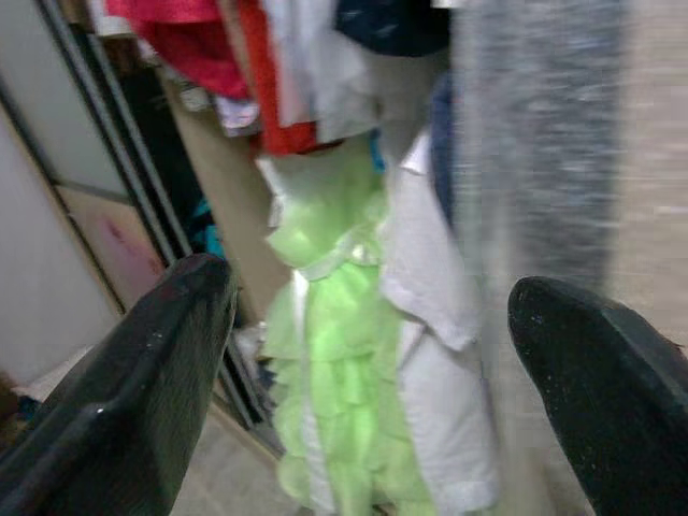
Please estimate how far the surface at (443, 356) lies from the surface at (334, 254).
A. 263 mm B. 433 mm
Answer:
A
So how far away from us is the frilled lime-green fabric garment at (344, 356) in this picture?
A. 2885 mm B. 5905 mm C. 1410 mm D. 689 mm
Answer:
D
Estimate the distance that separates the frilled lime-green fabric garment at (344, 356) and the surface at (192, 377).
A. 1316 mm B. 629 mm
Answer:
B
which is deeper the surface at (334, 254) or the surface at (443, 356)
A. the surface at (443, 356) B. the surface at (334, 254)
Answer:
B
How far is the surface at (119, 148) from where the picture was taken?
A. 803 mm B. 317 mm C. 1277 mm D. 505 mm
Answer:
A
Q: distance between the surface at (228, 42) and the surface at (108, 385)?
A. 567 mm B. 809 mm
Answer:
A
Tell me which of the surface at (108, 385) and the surface at (228, 42) sits nearer to the lens.
A. the surface at (108, 385) B. the surface at (228, 42)
Answer:
A
depth from camera for the surface at (452, 461)
A. 533 mm B. 290 mm
Answer:
A
